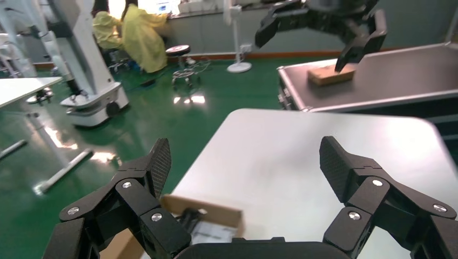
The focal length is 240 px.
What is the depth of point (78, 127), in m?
2.36
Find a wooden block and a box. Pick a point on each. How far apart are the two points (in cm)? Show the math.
Wooden block: at (323, 75), depth ≈ 144.6 cm
Box: at (125, 248), depth ≈ 40.1 cm
Offset across the image ≈ 93.9 cm
Depth offset = 144.6 − 40.1 = 104.5 cm
Straight-line distance = √(offset across the image² + depth offset²) = √(93.9² + 104.5²) = 140.5 cm
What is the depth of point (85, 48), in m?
2.21
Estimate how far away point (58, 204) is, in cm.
156.2
